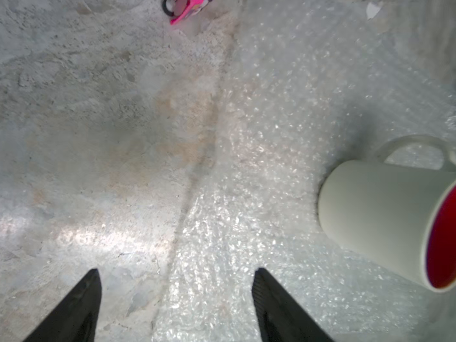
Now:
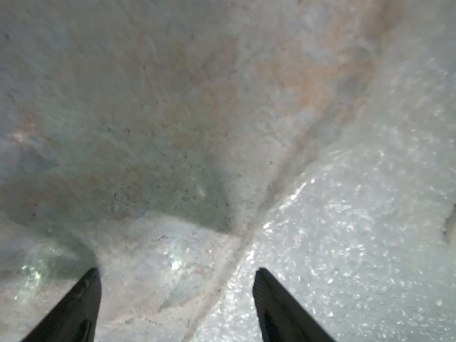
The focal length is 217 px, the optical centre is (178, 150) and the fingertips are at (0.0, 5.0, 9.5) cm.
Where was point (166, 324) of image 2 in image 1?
[135, 327]
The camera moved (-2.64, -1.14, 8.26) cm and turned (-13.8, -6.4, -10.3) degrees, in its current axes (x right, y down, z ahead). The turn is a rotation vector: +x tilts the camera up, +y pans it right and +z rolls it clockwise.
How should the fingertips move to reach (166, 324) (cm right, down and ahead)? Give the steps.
In image 1: (135, 327)
Lens distortion: small
Without the rotation = (135, 327) rotated by (13.8, 6.4, 10.3) degrees = (142, 244)
Parallax in y = 244 - 324 = -80 px
Pixels from centre = 244 - 150 = 94 px
Depth = (focal length * move down - pixels from centre * move ahead) / parallax = (217 * (-1.14) - 94 * 8.26) / (-80) = (-247.38 - 776.44) / (-80) = -1023.82 / (-80) = 12.8 cm
Right of the camera: about -0.7 cm
Down from the camera: about 9.6 cm
Offset = (right, down, depth) - fingertips = (-0.7, 9.6, 12.8) - (0.0, 5.0, 9.5) = (-0.7, 4.6, 3.3) cm
Is that point where the fingertips would close? no
